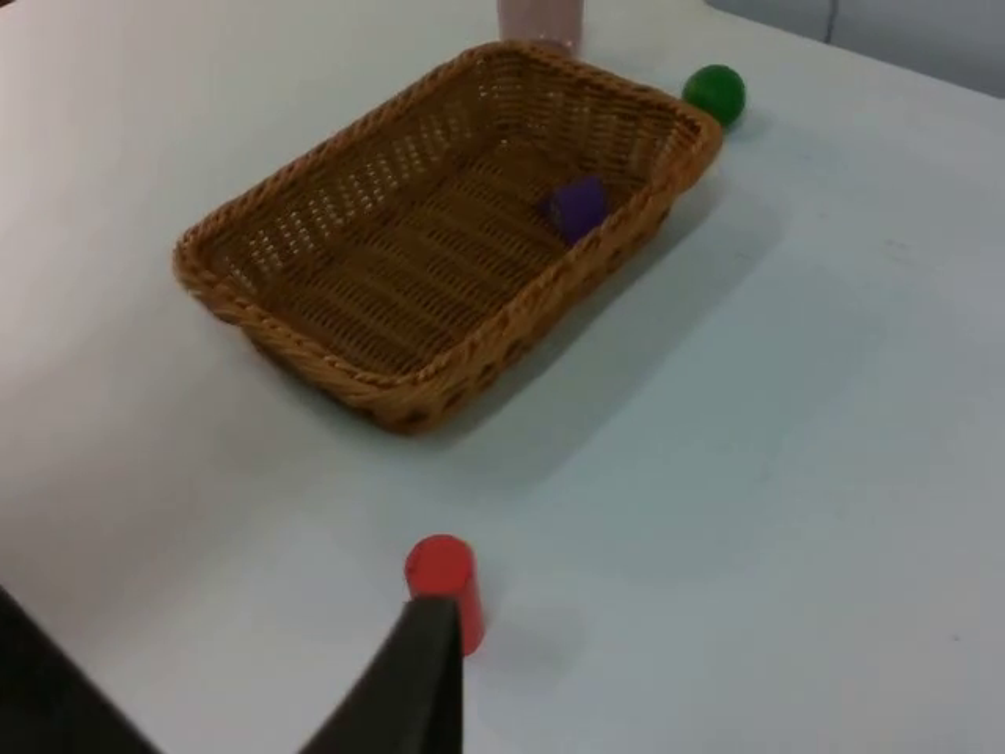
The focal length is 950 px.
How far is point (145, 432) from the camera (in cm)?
52.3
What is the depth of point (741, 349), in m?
0.54
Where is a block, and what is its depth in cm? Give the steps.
Position in the image: (577, 206)
Edges: (554, 225), (603, 188)
Apparent span = sqrt((603 - 554)^2 + (225 - 188)^2) = 61 px
True span ≈ 3.7 cm
Distance from the camera = focal length * true span / apparent span = 950 * 3.7 / 61 = 57.6 cm
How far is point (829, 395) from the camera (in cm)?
51.3
